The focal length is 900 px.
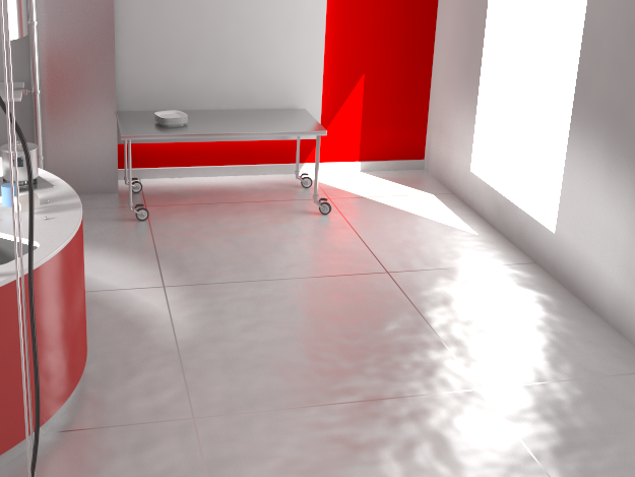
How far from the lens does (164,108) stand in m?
7.24

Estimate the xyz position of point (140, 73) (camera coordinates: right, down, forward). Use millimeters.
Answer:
(-1406, -1308, 7093)

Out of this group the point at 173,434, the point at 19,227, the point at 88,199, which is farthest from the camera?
the point at 88,199

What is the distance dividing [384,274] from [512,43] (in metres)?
2.29

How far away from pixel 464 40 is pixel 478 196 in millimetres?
1294

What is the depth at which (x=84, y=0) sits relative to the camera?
6708mm

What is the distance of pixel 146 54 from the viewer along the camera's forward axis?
7.05m

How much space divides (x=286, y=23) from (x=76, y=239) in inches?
140

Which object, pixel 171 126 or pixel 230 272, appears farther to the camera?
pixel 171 126

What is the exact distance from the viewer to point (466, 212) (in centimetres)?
733

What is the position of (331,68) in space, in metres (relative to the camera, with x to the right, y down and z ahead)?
(0.12, -1.48, 7.79)

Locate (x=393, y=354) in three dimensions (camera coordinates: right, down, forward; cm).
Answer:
(43, 64, 509)

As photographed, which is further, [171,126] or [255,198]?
[255,198]

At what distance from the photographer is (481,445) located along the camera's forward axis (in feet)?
14.2

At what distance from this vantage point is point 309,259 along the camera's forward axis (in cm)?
626

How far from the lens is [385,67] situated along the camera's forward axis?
25.9 ft

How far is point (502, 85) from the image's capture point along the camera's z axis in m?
7.16

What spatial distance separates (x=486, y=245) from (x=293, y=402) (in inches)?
103

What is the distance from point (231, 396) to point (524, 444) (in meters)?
1.45

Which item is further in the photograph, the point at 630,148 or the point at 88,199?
the point at 88,199

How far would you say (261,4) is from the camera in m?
7.12

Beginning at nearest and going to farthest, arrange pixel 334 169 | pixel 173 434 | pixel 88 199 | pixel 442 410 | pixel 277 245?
pixel 173 434 < pixel 442 410 < pixel 277 245 < pixel 88 199 < pixel 334 169

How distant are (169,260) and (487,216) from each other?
2566 millimetres
